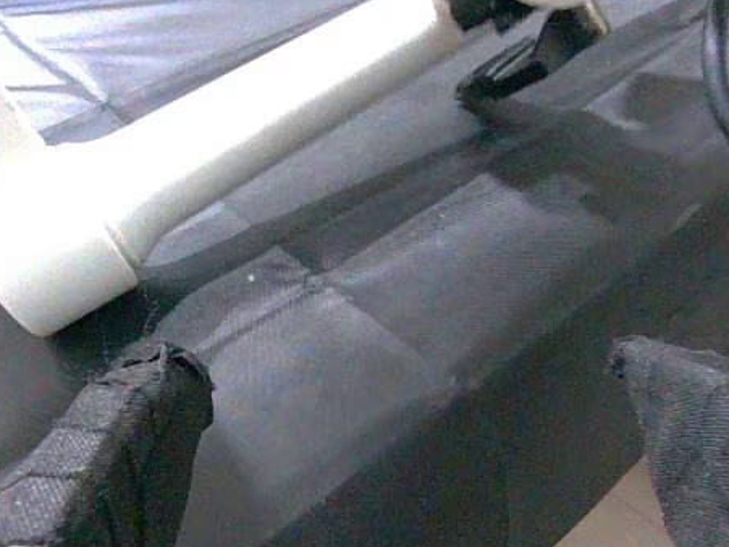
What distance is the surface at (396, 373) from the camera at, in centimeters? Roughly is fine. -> roughly 20 cm
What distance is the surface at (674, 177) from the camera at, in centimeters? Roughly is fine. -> roughly 25 cm
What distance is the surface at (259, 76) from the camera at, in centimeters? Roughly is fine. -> roughly 25 cm
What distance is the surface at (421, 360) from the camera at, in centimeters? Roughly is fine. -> roughly 20 cm
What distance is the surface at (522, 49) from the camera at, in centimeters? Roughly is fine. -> roughly 30 cm
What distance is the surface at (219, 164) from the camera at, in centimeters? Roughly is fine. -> roughly 24 cm
